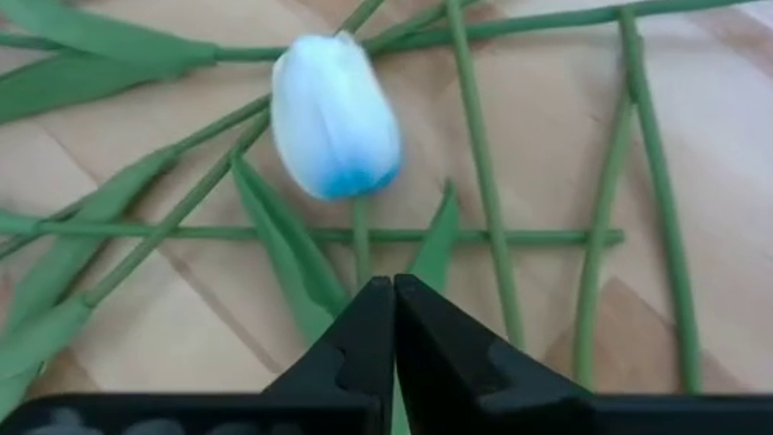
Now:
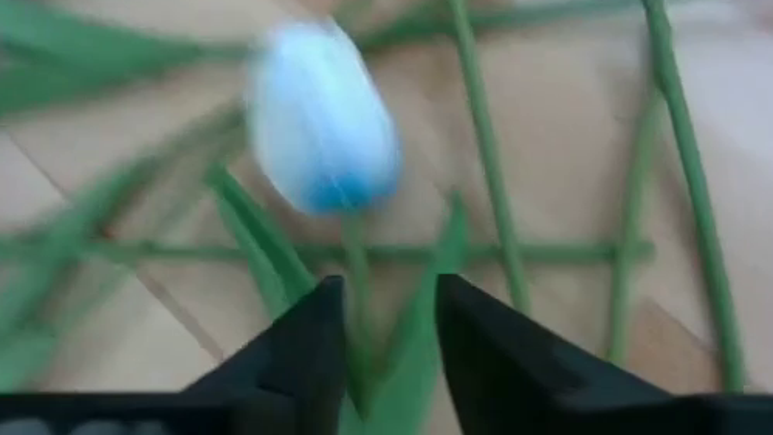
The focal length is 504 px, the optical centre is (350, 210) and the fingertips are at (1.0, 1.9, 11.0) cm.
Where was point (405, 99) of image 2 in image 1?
[406, 100]
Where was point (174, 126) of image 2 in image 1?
[195, 120]
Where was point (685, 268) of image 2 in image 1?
[650, 253]
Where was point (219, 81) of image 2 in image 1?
[236, 80]
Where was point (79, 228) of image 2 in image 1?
[109, 210]
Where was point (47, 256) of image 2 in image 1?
[80, 234]
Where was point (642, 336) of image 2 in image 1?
[610, 311]
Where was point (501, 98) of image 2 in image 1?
[492, 100]
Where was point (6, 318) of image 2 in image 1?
[44, 291]
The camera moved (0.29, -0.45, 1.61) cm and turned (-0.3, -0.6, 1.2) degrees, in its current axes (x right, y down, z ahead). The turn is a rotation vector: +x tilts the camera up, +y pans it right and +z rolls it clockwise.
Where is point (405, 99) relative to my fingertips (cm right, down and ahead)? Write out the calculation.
Match in image 1: (406, 100)
Lens distortion: small
With the camera's turn undone = (406, 100) rotated by (0.3, 0.6, -1.2) degrees = (409, 96)
Parallax in x = 409 - 405 = 4 px, too small to triangulate
Estimated depth ≈ 14.1 cm
Right of the camera = (x - centre x) * depth / focal length = (405 - 350) * 14.1 / 504 = 1.5 cm
Down from the camera = (y - centre y) * depth / focal length = (99 - 210) * 14.1 / 504 = -3.1 cm
From the fingertips = (right, down, depth) - fingertips = (1.5, -3.1, 14.1) - (1.0, 1.9, 11.0) = (0.5, -5.0, 3.1) cm
Would the fingertips close on that exact spot? no
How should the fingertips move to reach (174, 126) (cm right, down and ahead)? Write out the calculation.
Match in image 1: (195, 120)
Lens distortion: small
With the camera's turn undone = (195, 120) rotated by (0.3, 0.6, -1.2) degrees = (199, 121)
Parallax in x = 199 - 174 = 25 px
Pixels from centre = 199 - 350 = -151 px
Depth = (focal length * move right - pixels from centre * move ahead) / parallax = (504 * 0.29 - (-151) * 1.61) / 25 = (146.16 - (-243.11)) / 25 = 389.27 / 25 = 15.6 cm
Right of the camera = (x - centre x) * depth / focal length = (174 - 350) * 15.6 / 504 = -5.4 cm
Down from the camera = (y - centre y) * depth / focal length = (126 - 210) * 15.6 / 504 = -2.6 cm
From the fingertips = (right, down, depth) - fingertips = (-5.4, -2.6, 15.6) - (1.0, 1.9, 11.0) = (-6.4, -4.5, 4.6) cm
Would the fingertips close on that exact spot? no
